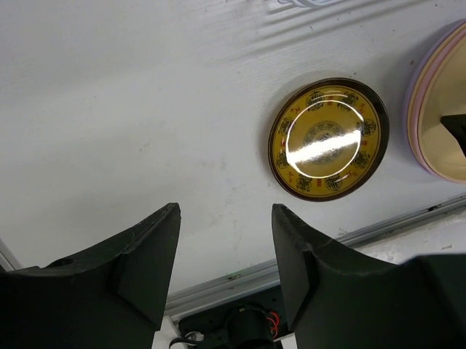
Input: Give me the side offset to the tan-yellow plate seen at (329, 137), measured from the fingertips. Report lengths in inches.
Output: 4.8 in right
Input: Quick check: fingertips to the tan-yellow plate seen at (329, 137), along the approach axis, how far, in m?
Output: ~0.175 m
